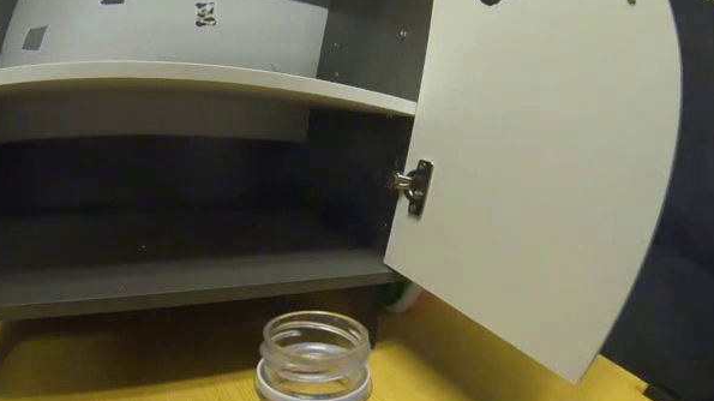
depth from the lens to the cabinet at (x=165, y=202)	49 centimeters
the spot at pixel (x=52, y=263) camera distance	26 centimeters
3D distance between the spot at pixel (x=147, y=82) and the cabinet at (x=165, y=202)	28 centimeters
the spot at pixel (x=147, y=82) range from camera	26 centimeters
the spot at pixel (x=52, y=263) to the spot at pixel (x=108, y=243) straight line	7 centimeters
